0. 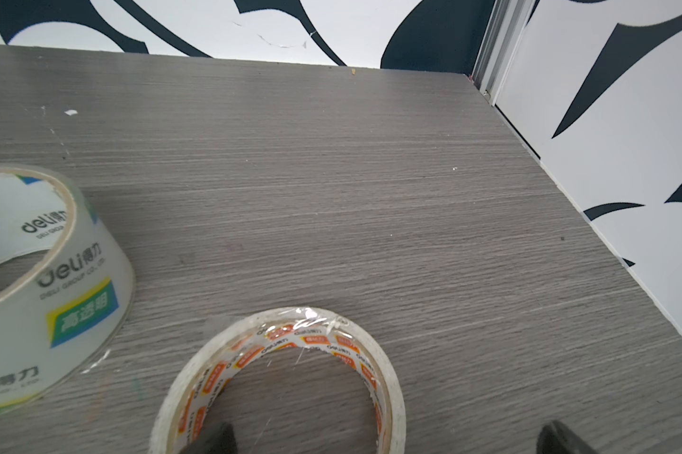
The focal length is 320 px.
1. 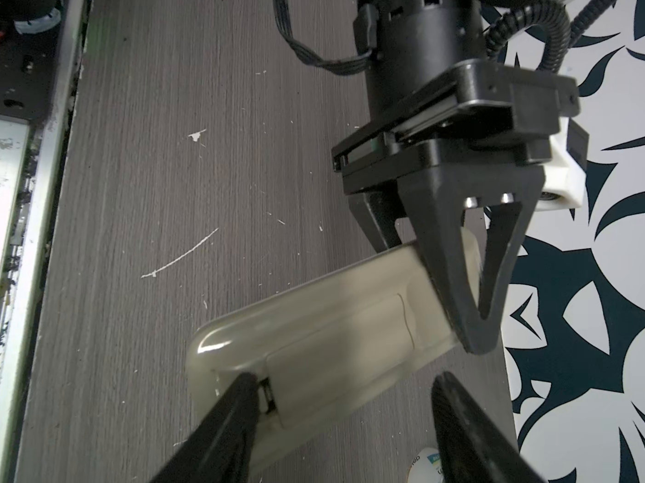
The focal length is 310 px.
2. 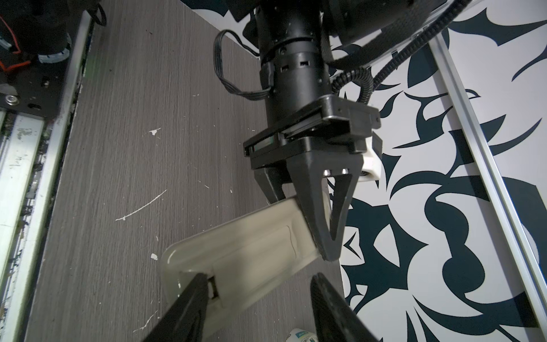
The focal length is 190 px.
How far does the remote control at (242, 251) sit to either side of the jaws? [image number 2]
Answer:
It's 0.9 centimetres to the left.
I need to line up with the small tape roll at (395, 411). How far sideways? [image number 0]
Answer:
Looks like 0.4 centimetres to the right.
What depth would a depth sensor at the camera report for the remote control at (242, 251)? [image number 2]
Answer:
I'd say 11.0 centimetres.
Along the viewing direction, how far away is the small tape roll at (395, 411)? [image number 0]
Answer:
Estimated at 12.8 centimetres.
